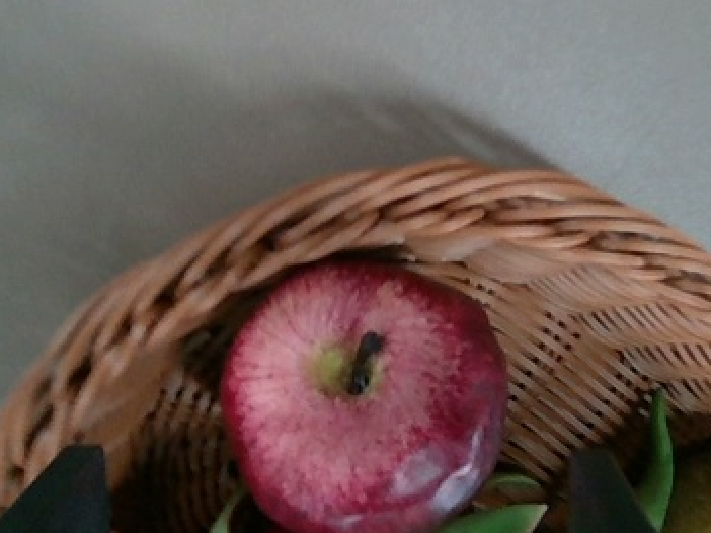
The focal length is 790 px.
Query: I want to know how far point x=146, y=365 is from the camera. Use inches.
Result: About 7.9 inches.
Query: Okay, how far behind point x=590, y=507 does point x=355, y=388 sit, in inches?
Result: Roughly 2.0 inches.
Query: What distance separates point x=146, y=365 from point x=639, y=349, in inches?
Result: That's roughly 6.4 inches.
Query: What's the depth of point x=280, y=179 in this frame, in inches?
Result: I'd say 9.7 inches.
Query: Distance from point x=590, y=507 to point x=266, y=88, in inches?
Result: 6.0 inches or so.
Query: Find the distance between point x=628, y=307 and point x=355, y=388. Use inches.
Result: Just about 4.2 inches.
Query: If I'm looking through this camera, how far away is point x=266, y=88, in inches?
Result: Somewhere near 9.3 inches.
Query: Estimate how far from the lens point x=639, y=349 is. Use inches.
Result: The depth is 10.5 inches.
